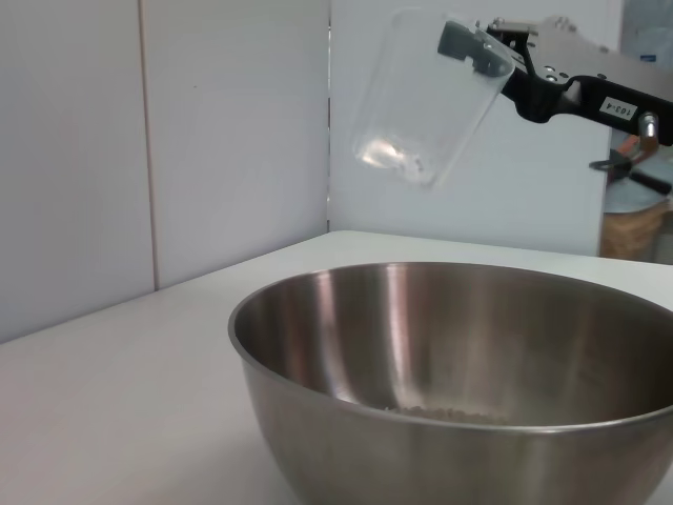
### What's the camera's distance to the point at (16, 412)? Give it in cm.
Approximately 41.0 cm.

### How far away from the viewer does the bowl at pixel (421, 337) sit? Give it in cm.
Roughly 40.6 cm from the viewpoint.

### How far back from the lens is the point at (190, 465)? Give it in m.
Its depth is about 0.349 m.

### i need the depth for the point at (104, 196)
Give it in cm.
59.6 cm, roughly.

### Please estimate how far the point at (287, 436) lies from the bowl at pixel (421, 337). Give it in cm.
It comes to 16.7 cm.

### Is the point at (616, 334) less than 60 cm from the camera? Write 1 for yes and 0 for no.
1

